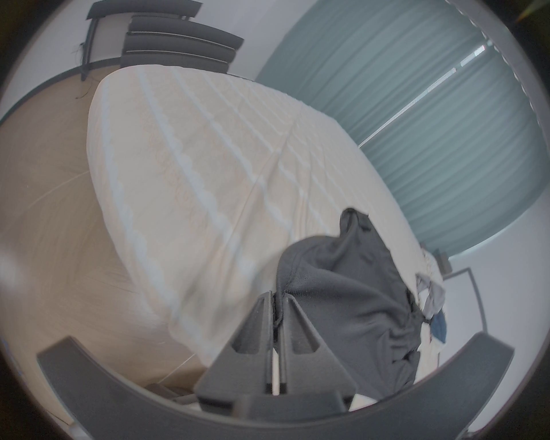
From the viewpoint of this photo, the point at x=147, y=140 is 0.123 m away.
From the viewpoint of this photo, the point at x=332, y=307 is 0.160 m away.
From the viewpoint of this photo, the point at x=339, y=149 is 0.558 m away.
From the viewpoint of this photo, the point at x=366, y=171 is 0.709 m away.
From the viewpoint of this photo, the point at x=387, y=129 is 1.064 m away.
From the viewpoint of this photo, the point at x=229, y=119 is 0.223 m away.
